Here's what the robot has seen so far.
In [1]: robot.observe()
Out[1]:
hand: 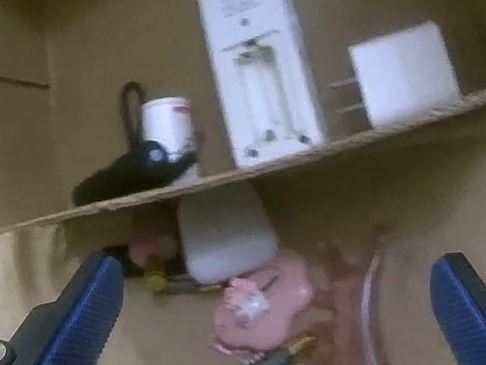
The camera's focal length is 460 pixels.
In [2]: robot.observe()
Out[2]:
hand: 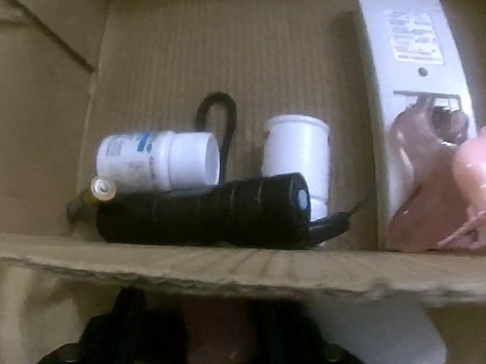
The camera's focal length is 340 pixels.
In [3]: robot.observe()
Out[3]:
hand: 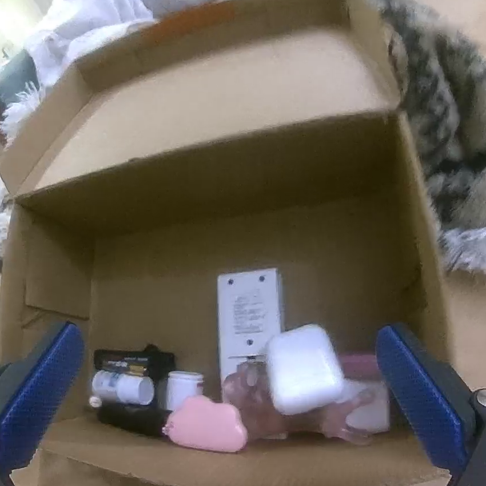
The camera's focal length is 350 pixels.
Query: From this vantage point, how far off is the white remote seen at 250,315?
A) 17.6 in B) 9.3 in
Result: B
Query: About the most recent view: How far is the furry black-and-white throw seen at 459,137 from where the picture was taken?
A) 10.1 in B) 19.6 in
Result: A
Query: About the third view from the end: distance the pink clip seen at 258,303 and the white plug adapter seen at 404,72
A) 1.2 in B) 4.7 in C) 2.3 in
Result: B
